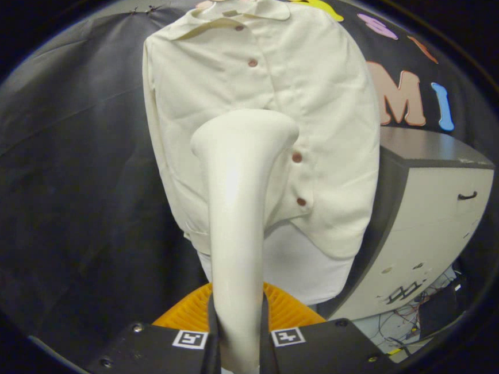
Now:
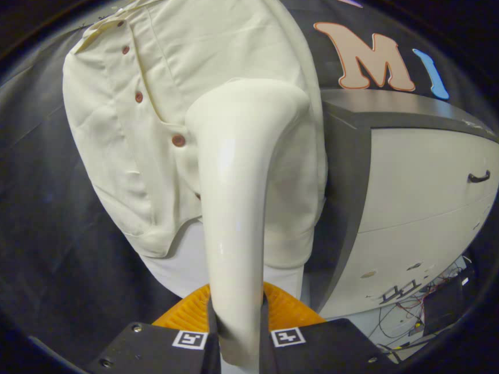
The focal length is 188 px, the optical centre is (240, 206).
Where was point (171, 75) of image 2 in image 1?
[298, 105]
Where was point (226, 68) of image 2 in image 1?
[339, 115]
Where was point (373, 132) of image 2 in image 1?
[409, 169]
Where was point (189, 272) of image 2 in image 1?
hidden
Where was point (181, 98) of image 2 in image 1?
[304, 127]
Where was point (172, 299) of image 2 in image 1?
hidden
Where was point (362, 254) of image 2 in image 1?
[388, 250]
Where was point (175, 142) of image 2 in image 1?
[293, 158]
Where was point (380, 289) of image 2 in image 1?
[390, 288]
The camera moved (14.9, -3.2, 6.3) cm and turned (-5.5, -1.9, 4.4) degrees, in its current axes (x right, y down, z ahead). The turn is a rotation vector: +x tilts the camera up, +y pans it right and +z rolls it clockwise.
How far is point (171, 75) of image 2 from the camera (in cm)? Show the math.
In image 1: (298, 105)
Lens distortion: too large to triangulate
Estimated depth ~ 14.1 cm
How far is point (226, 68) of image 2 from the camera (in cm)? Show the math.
In image 1: (339, 115)
Lens distortion: too large to triangulate
Estimated depth ~ 13.1 cm
